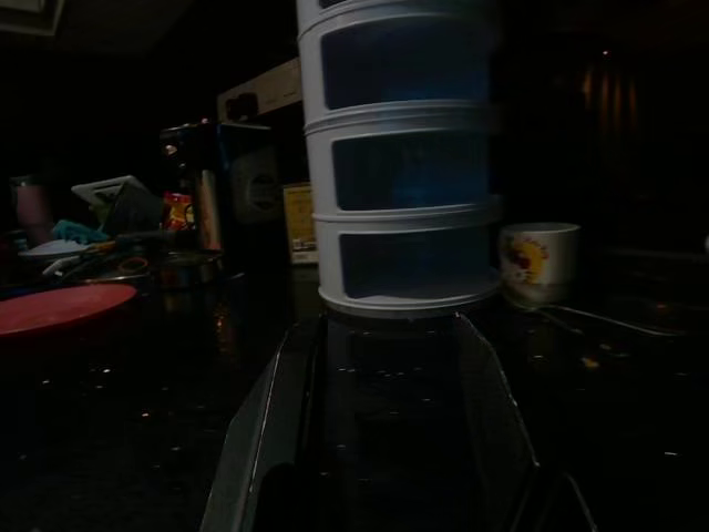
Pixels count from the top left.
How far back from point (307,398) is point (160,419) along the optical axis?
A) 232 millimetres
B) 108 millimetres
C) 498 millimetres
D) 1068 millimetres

A

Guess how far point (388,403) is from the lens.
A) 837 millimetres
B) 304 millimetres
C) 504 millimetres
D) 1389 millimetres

B

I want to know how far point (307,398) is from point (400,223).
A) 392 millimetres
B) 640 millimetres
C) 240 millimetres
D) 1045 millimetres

A

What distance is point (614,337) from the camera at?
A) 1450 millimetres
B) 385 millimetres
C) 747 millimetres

B

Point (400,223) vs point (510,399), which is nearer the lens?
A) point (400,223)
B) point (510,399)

B

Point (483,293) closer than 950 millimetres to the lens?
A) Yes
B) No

A

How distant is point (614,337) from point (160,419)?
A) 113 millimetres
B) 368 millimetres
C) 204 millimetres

B

